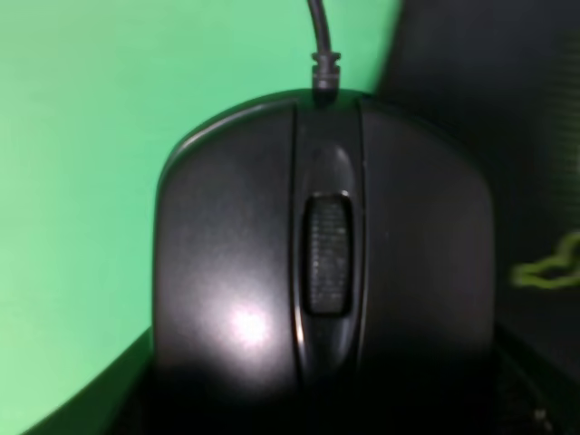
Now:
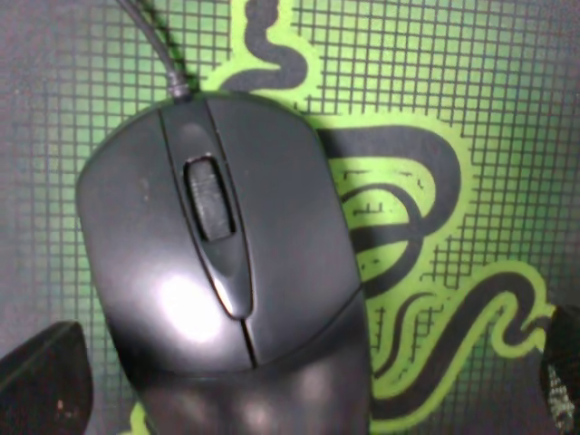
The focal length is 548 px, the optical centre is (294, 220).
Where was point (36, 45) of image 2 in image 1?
out of view
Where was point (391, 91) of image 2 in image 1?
out of view
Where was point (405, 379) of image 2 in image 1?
out of view
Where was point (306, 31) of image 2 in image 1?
out of view
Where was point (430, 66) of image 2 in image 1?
out of view
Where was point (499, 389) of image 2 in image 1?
out of view
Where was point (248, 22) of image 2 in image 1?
out of view
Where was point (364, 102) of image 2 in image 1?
out of view
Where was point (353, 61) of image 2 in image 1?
out of view
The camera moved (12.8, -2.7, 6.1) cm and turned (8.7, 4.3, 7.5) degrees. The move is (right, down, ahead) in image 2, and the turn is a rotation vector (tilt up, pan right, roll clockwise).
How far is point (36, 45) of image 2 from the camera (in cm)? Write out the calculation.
Same point in image 1: out of view, so can't triangulate
Depth ≈ 13.1 cm
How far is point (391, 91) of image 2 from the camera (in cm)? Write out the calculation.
Same point in image 1: out of view, so can't triangulate
Depth ≈ 14.6 cm
